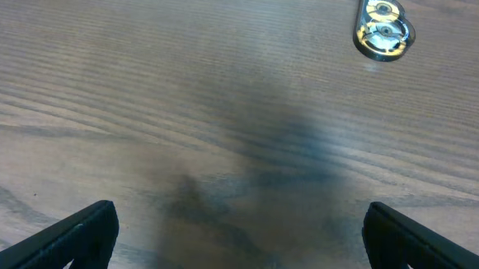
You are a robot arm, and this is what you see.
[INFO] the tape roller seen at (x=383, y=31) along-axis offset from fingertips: 0.165 m
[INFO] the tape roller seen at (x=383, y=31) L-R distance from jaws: 0.123 m to the right
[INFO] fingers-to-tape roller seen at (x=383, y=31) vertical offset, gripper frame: 0.042 m up
